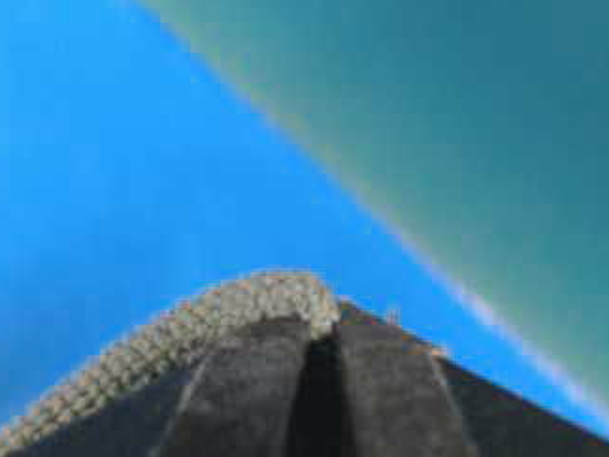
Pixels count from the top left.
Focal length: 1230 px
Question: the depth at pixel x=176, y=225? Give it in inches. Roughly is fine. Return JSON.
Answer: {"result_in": 19}

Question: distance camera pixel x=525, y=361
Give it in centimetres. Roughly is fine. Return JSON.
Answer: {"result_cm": 45}

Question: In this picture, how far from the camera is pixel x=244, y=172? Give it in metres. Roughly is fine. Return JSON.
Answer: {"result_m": 0.49}

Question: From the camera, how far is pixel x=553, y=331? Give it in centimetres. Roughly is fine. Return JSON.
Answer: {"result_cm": 45}

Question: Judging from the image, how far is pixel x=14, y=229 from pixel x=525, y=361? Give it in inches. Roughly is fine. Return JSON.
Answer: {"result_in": 8}

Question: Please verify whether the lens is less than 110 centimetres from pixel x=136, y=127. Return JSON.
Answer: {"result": true}

